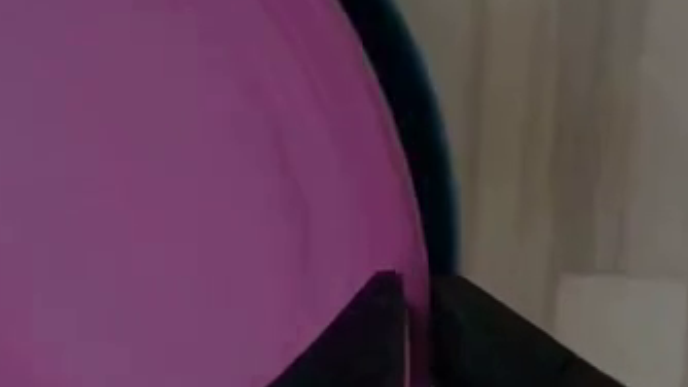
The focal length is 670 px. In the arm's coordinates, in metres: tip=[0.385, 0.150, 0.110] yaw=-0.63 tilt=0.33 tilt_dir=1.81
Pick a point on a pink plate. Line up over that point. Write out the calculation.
Pink plate: at (77, 192)
Going straight down, the gripper lands at: (487, 204)
Gap right in the picture ≈ -0.081 m
Gap up in the picture ≈ 0.014 m
Picture right, in the arm's axes = (cos(yaw), sin(yaw)) = (cos(-0.63), sin(-0.63)) = (0.808, -0.589)
Picture up, in the arm's axes = (-sin(yaw), cos(yaw)) = (0.589, 0.808)
Move = gap right · picture right + gap up · picture up = -0.081 · (0.808, -0.589) + 0.014 · (0.589, 0.808) = (-0.057, 0.059) m
Target = tip + move = (0.385, 0.150) + (-0.057, 0.059) = (0.328, 0.209) m
Distance to move = √((-0.057)² + 0.059²) = 0.082 m
Lined up to begin with (within 0.02 m)? 0.082 ≥ 0.02, so no
